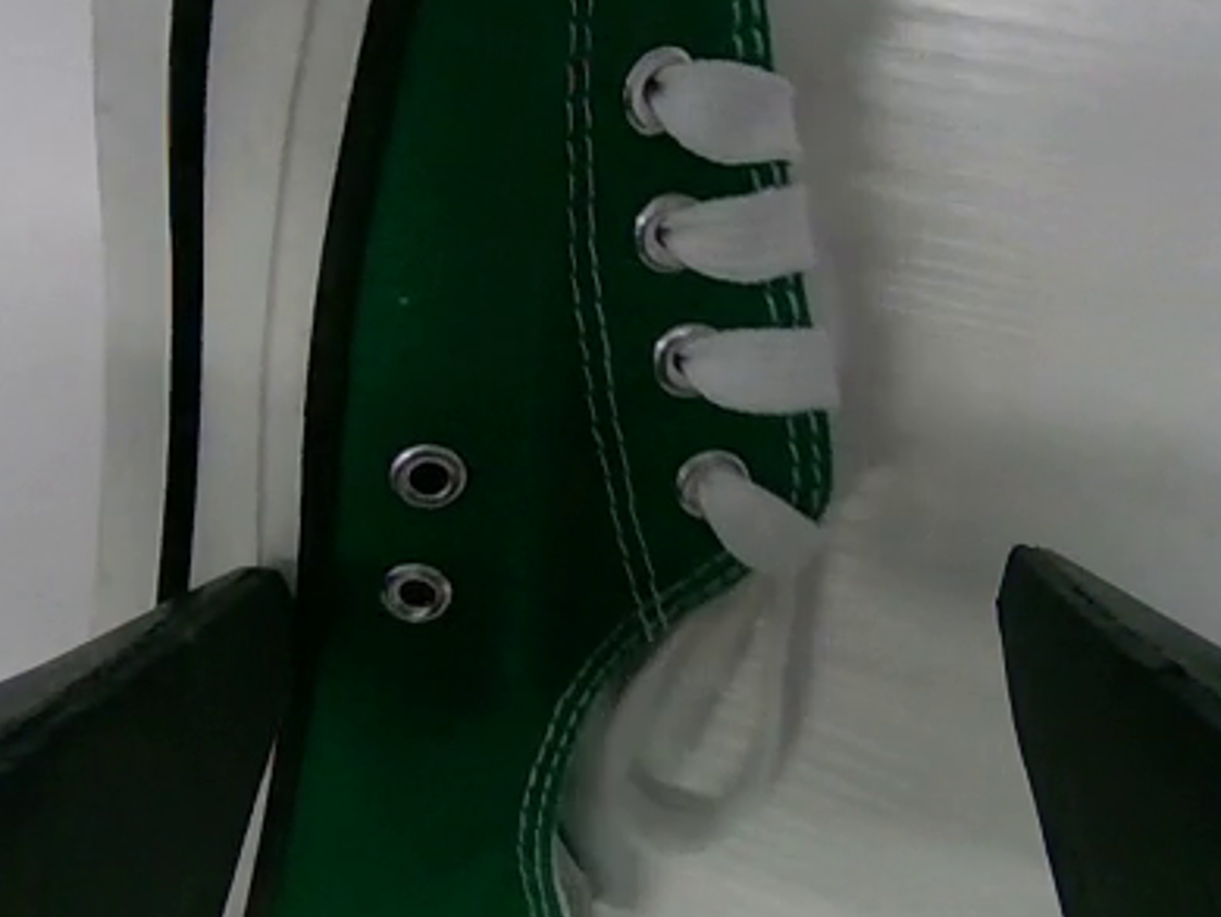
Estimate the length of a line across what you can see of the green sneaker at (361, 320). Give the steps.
True span ≈ 8.5 cm
Endpoints: (112, 322), (813, 317)
Span in pixels = √((813 - 112)² + (322 - 317)²) = 701 px
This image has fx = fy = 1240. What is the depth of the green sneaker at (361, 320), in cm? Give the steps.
Depth = focal length × true span / span in pixels = 1240 × 8.5 / 701 = 15.0 cm
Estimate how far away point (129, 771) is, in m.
0.106
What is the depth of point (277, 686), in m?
0.144
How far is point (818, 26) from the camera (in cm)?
17.5
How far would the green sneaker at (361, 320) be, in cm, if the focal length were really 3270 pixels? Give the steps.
Depth = focal length × true span / span in pixels = 3270 × 8.5 / 701 = 39.7 cm
